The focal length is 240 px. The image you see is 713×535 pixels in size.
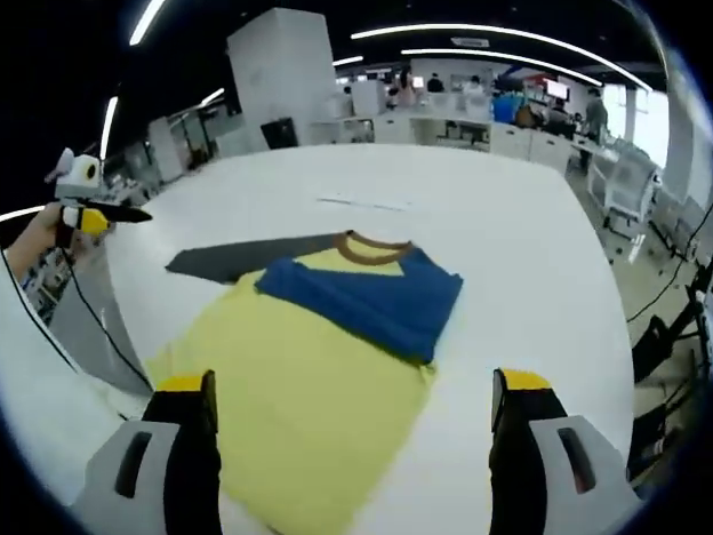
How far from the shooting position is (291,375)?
259 mm

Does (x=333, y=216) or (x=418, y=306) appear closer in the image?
(x=418, y=306)

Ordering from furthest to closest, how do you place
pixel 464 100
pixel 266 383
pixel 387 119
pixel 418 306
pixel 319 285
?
pixel 387 119
pixel 464 100
pixel 319 285
pixel 418 306
pixel 266 383

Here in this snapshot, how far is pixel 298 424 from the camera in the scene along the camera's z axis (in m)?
0.211

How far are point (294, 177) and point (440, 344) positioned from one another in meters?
0.763

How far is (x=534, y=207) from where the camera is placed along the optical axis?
469 millimetres

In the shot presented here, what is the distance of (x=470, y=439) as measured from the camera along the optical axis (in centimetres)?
17.3

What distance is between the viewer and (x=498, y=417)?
7.3 cm

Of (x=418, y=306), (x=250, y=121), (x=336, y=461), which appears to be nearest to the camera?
(x=336, y=461)

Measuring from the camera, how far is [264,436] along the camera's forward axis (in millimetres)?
201

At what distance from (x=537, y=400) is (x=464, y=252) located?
34.7 centimetres

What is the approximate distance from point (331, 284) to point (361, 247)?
9.8 cm

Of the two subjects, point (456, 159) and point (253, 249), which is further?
point (456, 159)

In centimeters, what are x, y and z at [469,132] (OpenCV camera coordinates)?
(208.5, -250.0, 362.8)

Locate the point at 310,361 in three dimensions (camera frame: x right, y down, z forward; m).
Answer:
(-0.055, 0.113, 0.272)

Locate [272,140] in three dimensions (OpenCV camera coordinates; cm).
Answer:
(-98.0, -149.4, 244.1)

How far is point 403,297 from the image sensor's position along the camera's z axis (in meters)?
0.324

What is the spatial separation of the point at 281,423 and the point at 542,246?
505 millimetres

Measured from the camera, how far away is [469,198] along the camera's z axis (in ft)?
1.729

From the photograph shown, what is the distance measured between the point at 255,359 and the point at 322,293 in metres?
0.136

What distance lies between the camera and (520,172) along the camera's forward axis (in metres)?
0.649

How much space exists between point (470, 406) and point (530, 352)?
0.106 m

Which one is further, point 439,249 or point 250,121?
point 250,121
